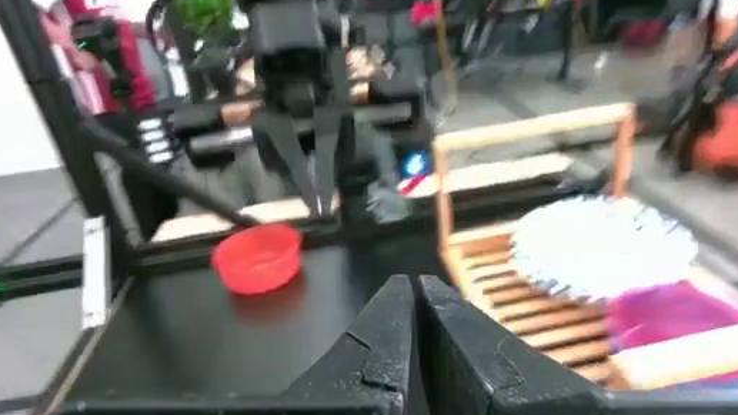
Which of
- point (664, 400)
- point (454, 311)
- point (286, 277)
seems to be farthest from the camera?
point (286, 277)

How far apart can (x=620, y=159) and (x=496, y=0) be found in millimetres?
3043

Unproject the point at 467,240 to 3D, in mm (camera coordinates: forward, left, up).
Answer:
(602, -126, -42)

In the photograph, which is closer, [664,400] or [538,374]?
[664,400]

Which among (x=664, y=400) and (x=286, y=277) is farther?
(x=286, y=277)

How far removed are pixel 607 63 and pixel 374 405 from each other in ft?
14.517

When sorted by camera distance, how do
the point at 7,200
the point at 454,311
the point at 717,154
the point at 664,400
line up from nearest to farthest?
the point at 664,400 → the point at 454,311 → the point at 717,154 → the point at 7,200

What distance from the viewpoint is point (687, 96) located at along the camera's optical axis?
2192mm

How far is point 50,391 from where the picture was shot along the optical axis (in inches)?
19.52

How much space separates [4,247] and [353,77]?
110.82 inches

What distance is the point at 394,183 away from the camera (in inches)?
28.57

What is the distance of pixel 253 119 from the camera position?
31.6 cm

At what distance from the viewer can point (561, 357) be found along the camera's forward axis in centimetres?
42.2

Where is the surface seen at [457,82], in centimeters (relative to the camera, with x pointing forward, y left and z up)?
(353.6, -66.1, 93.3)

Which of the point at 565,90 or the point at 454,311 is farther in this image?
the point at 565,90

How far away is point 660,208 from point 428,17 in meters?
2.036

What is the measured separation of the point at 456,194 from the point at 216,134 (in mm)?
464

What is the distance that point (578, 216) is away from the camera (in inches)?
21.75

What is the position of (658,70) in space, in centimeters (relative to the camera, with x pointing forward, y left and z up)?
(348.4, -216.5, 102.2)

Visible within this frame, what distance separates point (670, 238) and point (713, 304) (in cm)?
10.5

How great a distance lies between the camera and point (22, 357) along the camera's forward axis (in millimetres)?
558

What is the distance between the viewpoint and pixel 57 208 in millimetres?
2841

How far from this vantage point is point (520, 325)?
0.469 metres
